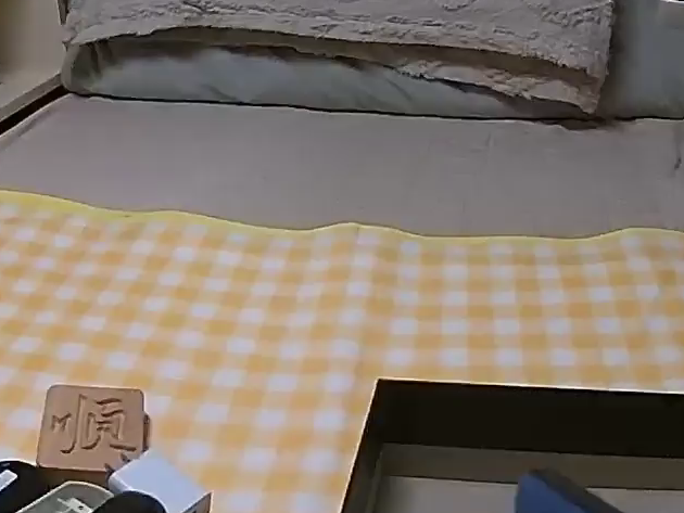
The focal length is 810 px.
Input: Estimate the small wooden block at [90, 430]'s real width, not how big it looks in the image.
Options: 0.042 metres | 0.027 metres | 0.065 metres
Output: 0.065 metres
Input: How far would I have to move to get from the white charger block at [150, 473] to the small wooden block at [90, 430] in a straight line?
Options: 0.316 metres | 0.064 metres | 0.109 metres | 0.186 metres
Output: 0.064 metres
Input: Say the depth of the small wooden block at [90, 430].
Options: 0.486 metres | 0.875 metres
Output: 0.486 metres
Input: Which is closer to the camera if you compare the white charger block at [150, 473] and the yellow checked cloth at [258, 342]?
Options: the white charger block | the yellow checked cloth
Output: the white charger block
